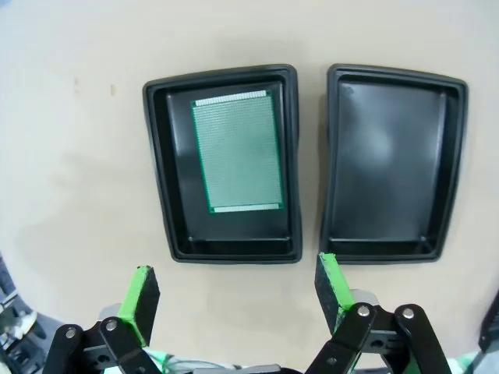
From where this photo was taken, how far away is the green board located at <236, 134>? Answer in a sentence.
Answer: The green board located at <236, 134> sits 26.9 centimetres from the camera.
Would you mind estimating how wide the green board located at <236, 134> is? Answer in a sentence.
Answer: A grasp on the green board located at <236, 134> requires a jaw opening of about 7.8 centimetres.
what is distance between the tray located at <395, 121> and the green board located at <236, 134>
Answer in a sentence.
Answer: distance from the tray located at <395, 121> to the green board located at <236, 134> is roughly 15.6 centimetres
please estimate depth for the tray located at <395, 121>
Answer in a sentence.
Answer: The z-distance from the camera to the tray located at <395, 121> is 24.1 centimetres.
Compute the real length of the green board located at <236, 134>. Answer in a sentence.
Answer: A ruler laid along the green board located at <236, 134> would read about 11.8 centimetres.
